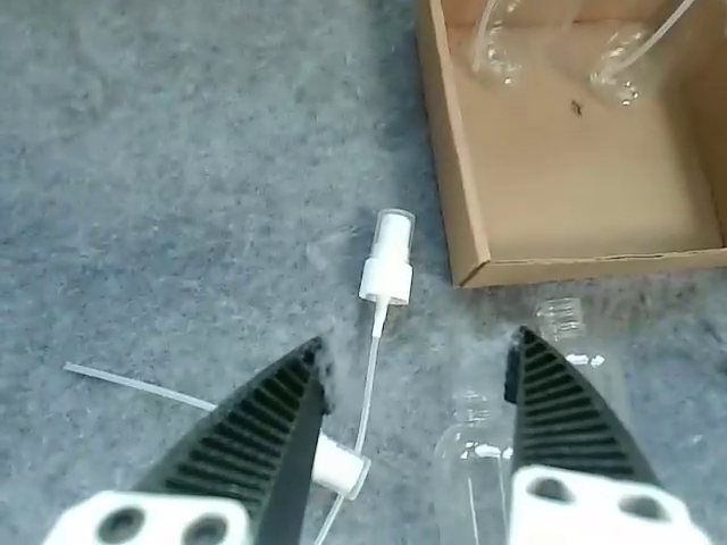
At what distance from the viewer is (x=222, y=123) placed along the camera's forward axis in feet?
0.851

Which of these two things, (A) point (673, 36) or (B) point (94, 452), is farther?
(A) point (673, 36)

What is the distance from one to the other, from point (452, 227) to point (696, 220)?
0.431 feet

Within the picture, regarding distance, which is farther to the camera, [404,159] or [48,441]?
[404,159]

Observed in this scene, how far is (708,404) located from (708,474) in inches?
1.23

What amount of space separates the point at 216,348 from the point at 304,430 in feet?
0.444

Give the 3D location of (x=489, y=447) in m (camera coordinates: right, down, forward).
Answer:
(0.056, 0.079, 0.229)

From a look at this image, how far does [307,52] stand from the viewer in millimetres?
274

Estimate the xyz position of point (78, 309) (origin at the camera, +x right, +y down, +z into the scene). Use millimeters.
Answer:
(-127, 17, 231)

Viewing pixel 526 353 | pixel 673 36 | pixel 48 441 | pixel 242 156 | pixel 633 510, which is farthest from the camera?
pixel 673 36

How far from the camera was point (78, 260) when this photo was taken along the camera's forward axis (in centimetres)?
23.7

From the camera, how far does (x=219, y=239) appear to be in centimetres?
24.4

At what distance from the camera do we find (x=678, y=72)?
28.2 centimetres

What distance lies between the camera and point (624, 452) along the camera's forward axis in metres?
0.086

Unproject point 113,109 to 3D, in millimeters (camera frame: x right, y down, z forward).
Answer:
(-124, -81, 257)

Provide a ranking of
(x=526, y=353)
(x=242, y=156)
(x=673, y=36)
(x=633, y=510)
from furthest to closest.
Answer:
(x=673, y=36), (x=242, y=156), (x=526, y=353), (x=633, y=510)

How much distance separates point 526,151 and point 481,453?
152mm

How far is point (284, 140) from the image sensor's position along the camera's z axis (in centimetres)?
26.0

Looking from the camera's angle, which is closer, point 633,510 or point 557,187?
point 633,510

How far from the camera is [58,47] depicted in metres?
0.263

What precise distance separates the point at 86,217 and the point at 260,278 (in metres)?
0.086

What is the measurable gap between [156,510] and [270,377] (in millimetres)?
40

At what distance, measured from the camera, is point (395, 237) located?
0.235 meters
